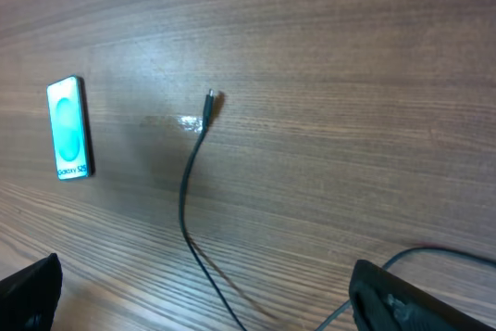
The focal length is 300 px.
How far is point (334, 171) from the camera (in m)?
0.28
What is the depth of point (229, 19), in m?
0.32
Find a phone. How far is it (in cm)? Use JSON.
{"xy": [64, 91], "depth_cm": 43.3}
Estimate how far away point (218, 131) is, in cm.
33.4
